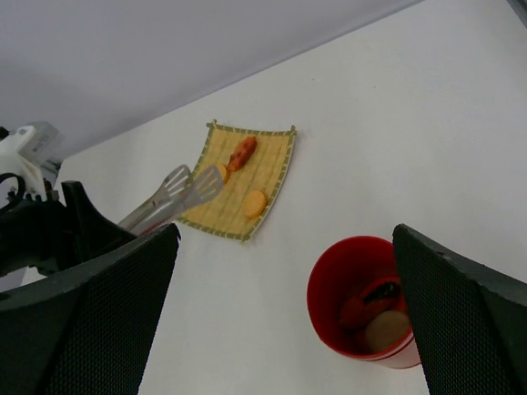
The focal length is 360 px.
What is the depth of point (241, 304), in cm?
53.0
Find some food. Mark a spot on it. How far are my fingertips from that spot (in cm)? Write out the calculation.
Where the fingertips would meet: pixel (282, 228), depth ≈ 14.9 cm
Food: pixel (246, 148), depth ≈ 64.9 cm
Ahead = object depth - fingertip depth = 64.9 - 14.9 = 50.0 cm
Right of the fingertips ≈ -7.8 cm
Down from the fingertips ≈ -7.6 cm
Total distance = √(ahead² + right² + down²) = √(50.0² + (-7.8)² + (-7.6)²) = 51.2 cm
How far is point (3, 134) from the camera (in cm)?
33.6
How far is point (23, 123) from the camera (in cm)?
88.1
